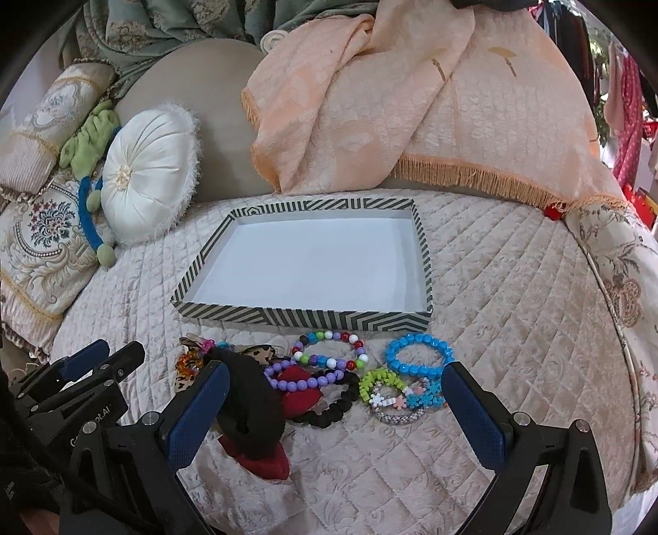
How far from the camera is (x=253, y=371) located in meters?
0.201

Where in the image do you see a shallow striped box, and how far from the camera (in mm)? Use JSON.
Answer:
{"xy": [304, 319], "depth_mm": 266}

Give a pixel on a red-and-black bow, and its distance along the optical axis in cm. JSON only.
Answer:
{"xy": [263, 420], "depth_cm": 16.9}

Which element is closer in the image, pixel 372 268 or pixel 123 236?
pixel 372 268

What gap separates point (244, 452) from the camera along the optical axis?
17.0 cm

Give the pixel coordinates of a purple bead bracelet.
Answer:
(302, 383)

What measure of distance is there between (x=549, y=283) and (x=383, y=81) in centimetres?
44.5

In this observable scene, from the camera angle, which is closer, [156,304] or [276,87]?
[156,304]

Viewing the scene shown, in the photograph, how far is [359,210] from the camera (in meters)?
0.404

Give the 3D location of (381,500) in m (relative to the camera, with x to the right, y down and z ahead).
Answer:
(0.041, 0.168, 0.151)

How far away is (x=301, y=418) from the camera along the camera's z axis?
202 millimetres

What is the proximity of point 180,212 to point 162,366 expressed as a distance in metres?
0.383

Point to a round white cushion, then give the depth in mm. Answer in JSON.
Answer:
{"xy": [150, 177], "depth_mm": 429}

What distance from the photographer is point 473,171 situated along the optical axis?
396 millimetres

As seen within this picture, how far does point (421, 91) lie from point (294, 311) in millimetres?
424

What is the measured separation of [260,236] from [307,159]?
0.656 feet

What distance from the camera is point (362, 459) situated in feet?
0.585

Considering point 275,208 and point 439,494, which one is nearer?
point 439,494

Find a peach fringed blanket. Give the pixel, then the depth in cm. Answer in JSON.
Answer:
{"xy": [411, 103], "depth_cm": 33.7}

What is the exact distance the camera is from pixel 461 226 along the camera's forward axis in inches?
14.49

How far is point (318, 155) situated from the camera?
1.531 ft

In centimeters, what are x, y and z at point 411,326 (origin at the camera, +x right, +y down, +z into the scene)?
(8.3, 3.6, 25.0)

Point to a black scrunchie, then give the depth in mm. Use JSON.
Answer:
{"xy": [329, 412], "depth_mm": 201}
